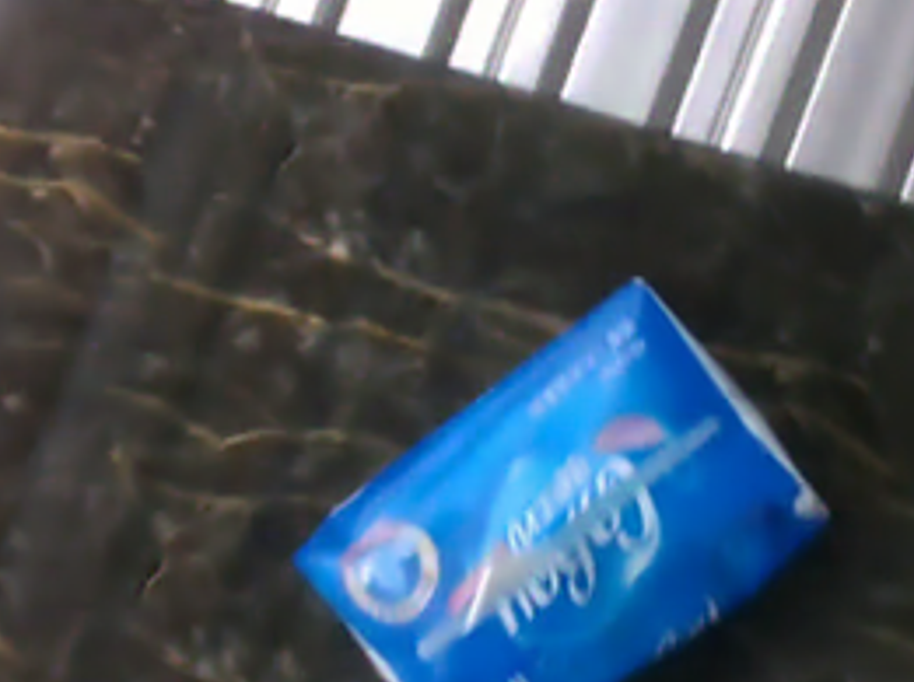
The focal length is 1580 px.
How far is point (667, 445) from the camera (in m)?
0.476
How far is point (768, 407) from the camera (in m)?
0.526
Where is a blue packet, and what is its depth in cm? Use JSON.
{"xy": [597, 508], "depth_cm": 47.2}
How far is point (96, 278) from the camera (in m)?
0.536
